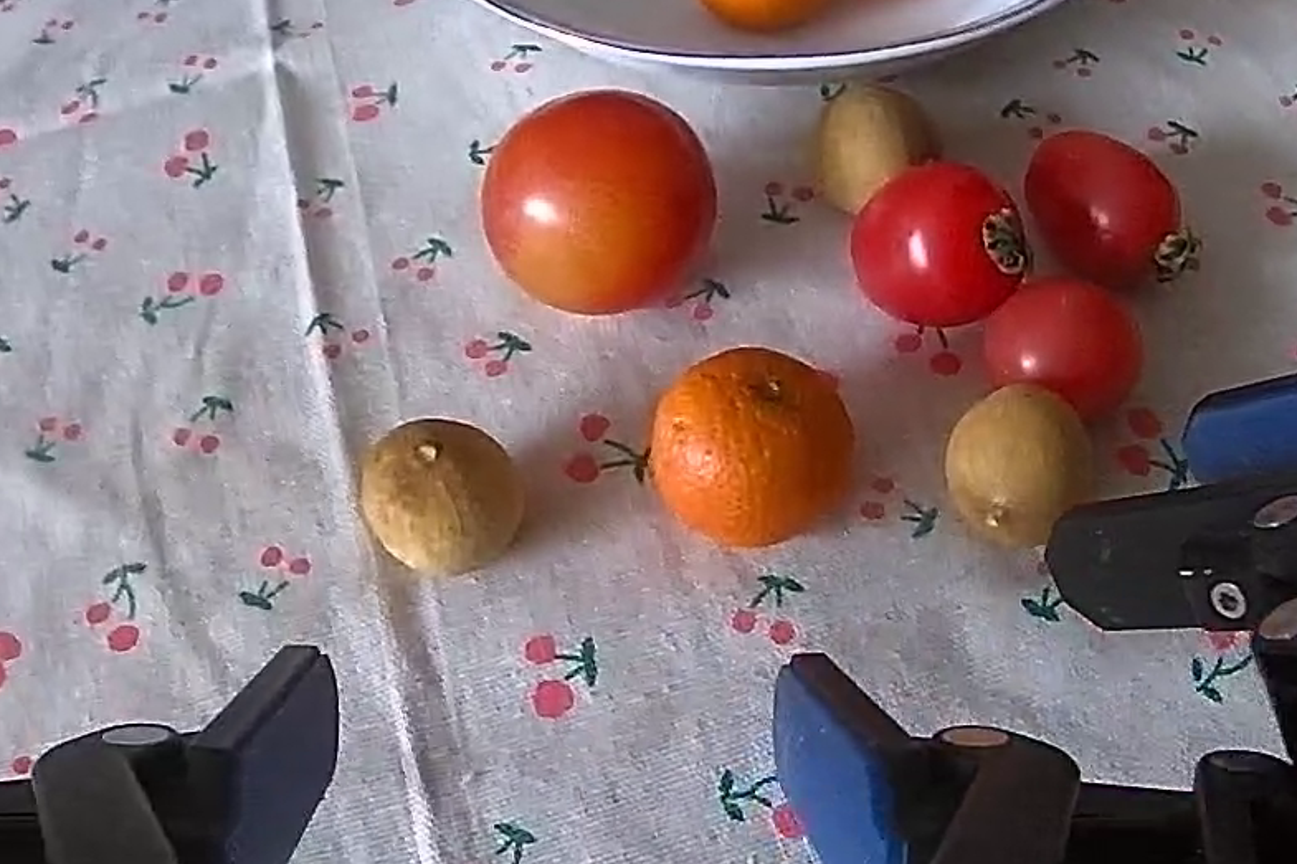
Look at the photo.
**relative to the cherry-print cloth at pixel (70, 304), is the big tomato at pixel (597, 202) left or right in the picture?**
right

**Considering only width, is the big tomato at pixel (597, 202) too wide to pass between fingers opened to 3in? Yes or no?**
No

